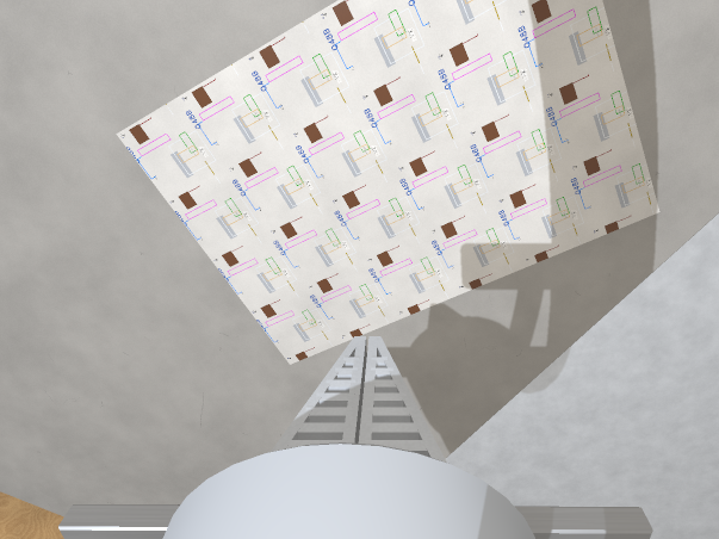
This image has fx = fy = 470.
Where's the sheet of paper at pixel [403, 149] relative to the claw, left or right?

right

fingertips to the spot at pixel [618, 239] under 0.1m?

no

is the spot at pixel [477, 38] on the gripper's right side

yes

